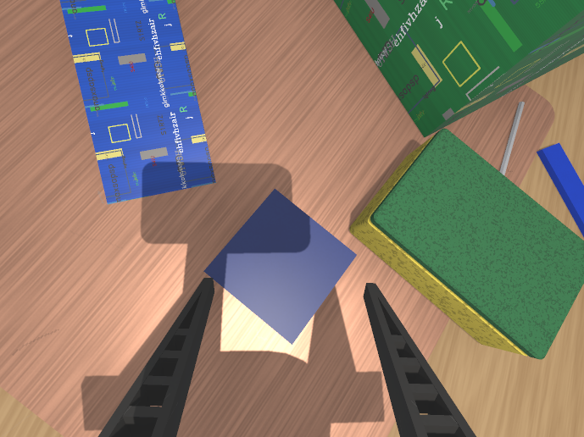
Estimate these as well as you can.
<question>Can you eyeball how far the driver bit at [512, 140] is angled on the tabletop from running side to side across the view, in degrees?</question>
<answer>66°.</answer>
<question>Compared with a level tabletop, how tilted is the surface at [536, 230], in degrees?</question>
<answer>0°.</answer>
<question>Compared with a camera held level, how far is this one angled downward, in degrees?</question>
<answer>75°.</answer>
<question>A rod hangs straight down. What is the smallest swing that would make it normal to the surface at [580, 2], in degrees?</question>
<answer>90°.</answer>
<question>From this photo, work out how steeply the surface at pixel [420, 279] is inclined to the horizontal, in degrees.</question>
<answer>90°.</answer>
